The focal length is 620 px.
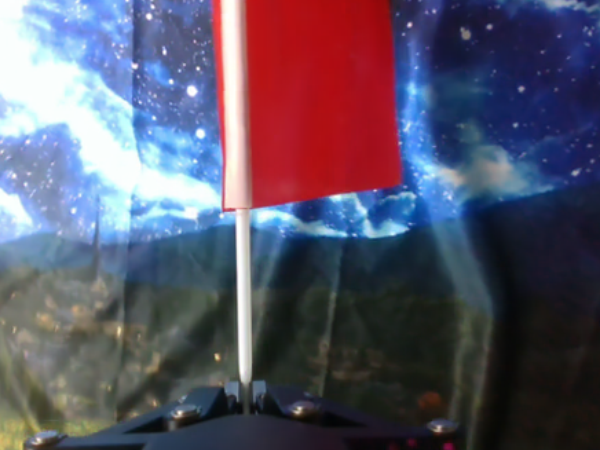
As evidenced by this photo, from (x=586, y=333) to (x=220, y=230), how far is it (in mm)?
328

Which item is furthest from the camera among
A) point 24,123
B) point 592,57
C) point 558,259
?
point 24,123

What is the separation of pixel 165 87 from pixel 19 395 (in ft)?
1.203

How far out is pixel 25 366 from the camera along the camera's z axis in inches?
25.15

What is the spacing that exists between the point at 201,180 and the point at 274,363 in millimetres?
188

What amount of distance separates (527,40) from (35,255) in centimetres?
48.8

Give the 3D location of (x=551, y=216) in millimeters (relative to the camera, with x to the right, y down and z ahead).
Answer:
(206, -7, 531)

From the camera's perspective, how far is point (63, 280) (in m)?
0.610

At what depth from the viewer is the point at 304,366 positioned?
1.940ft

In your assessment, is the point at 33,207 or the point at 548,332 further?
the point at 33,207

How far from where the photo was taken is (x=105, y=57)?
55.2 centimetres

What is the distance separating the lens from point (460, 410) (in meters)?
0.578

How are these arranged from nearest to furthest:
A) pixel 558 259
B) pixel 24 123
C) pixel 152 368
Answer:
pixel 558 259, pixel 24 123, pixel 152 368

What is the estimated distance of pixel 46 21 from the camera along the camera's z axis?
1.814 ft

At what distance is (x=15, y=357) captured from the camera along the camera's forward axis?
2.094ft

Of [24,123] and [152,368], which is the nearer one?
[24,123]

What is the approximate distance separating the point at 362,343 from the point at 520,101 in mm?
248

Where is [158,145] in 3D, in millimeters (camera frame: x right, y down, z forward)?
(-130, -74, 564)

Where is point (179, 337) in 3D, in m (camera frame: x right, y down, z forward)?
(-0.118, 0.111, 0.604)

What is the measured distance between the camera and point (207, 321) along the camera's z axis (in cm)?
59.6

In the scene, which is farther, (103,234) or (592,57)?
(103,234)

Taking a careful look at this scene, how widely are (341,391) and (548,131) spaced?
0.291 metres

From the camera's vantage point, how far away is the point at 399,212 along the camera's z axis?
0.546 meters
